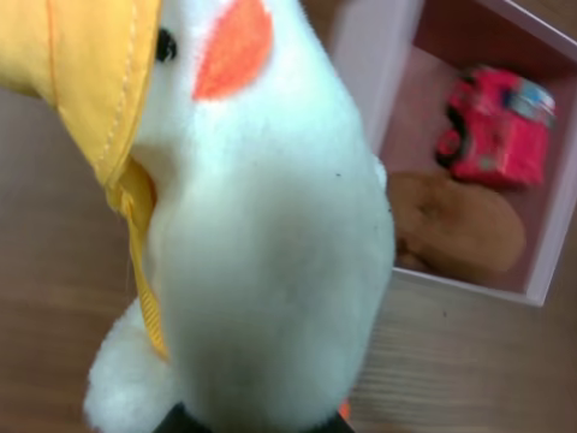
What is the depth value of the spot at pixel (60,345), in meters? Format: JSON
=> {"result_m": 0.26}
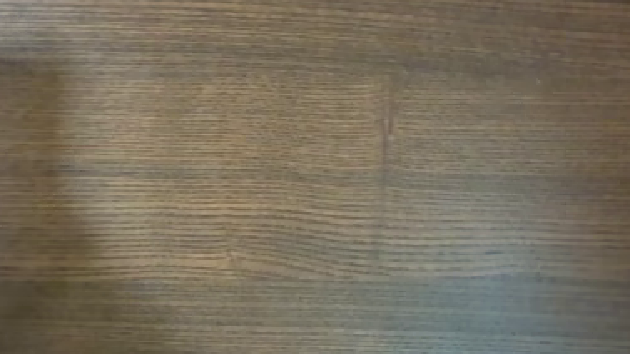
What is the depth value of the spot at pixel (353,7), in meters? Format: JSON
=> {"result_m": 0.28}
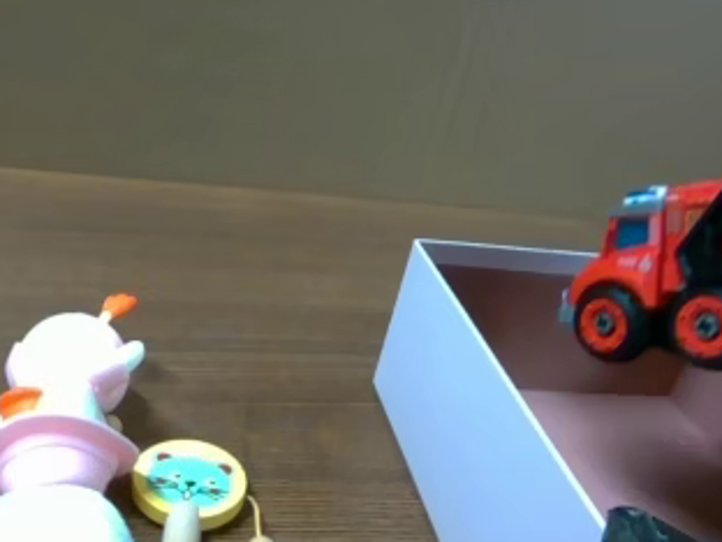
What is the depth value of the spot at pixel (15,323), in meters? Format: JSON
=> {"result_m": 0.40}
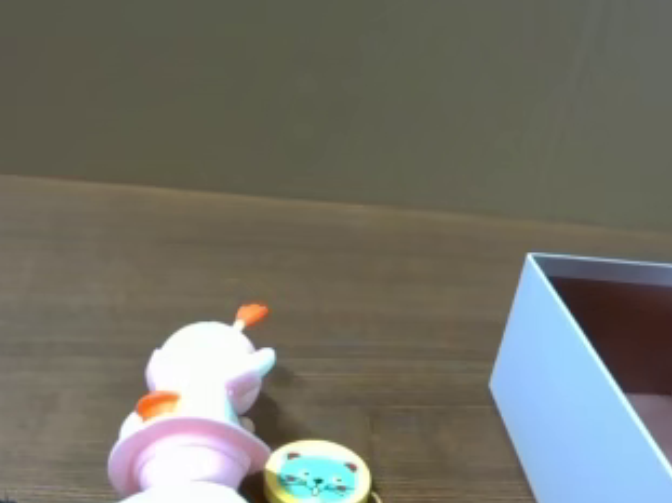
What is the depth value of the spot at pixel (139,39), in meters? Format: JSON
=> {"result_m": 0.56}
